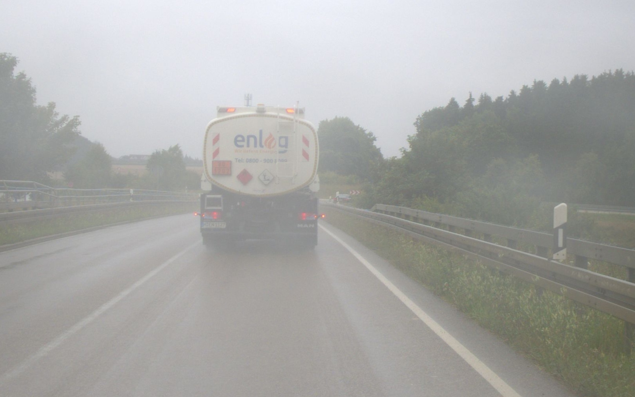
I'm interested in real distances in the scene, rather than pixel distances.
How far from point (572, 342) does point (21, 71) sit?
174ft

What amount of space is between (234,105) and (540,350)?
1640 centimetres

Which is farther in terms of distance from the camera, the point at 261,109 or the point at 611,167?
the point at 261,109

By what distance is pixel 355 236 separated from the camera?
89.8 feet

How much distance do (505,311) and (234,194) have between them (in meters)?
13.6

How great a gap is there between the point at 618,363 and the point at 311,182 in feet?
57.1

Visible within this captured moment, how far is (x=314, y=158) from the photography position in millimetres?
27511

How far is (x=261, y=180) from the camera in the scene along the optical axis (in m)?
27.3

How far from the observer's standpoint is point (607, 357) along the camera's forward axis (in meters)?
9.54

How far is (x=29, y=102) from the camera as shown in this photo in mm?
60522

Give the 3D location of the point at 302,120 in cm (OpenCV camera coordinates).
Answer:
(-31, -157, 2736)

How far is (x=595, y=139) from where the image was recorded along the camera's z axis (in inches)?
520

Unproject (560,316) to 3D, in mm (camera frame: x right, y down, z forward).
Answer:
(2230, 1077, 12431)

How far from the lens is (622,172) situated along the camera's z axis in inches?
522

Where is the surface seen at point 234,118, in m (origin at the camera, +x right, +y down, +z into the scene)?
(-1.69, -1.62, 27.45)

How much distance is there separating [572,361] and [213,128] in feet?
57.5

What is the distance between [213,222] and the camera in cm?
2709

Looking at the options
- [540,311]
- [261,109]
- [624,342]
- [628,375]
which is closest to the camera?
[628,375]

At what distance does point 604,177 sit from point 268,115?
47.9 feet

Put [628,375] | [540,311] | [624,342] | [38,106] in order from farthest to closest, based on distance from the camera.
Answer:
[38,106]
[540,311]
[624,342]
[628,375]

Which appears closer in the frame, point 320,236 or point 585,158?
point 585,158

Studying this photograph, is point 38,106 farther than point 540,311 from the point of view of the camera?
Yes

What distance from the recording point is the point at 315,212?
1061 inches
